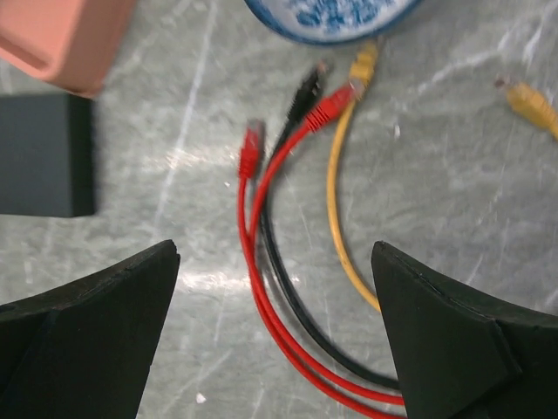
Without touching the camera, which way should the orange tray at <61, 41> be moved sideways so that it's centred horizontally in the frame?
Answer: Right.
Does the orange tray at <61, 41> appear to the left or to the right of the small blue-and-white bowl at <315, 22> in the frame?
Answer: Left.
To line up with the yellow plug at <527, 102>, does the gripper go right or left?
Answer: Right.
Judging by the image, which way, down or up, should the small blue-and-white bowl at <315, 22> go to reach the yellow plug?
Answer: Down.
